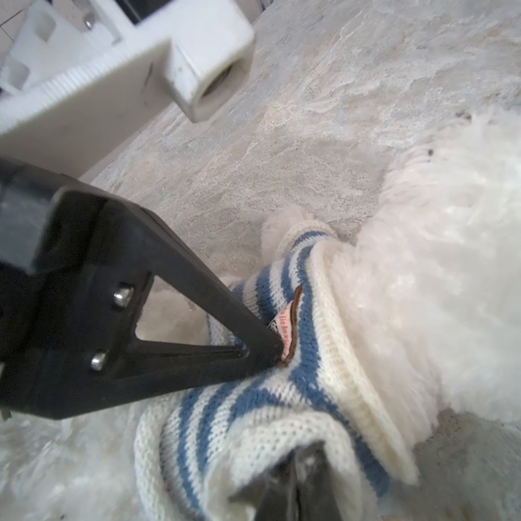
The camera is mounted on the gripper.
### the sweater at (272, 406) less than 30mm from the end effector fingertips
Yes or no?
yes

